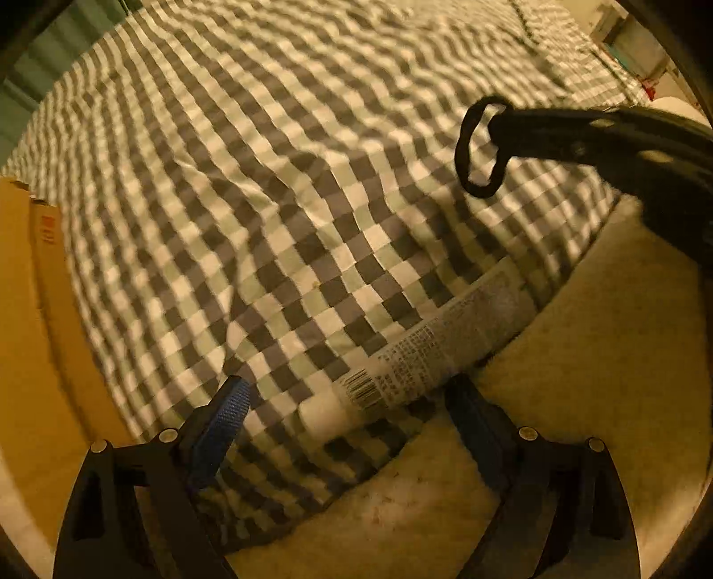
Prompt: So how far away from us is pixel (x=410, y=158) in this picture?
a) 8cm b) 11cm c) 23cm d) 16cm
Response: b

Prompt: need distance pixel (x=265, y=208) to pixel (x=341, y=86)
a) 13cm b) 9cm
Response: b

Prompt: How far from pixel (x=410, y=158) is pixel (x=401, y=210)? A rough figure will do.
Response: 3cm

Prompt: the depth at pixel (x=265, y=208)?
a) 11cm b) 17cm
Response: a

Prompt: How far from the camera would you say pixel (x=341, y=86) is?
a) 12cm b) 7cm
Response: a

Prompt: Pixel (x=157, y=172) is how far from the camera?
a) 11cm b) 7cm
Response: a

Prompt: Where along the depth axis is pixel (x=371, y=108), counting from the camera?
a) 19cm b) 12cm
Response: b

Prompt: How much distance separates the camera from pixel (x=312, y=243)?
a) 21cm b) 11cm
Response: b

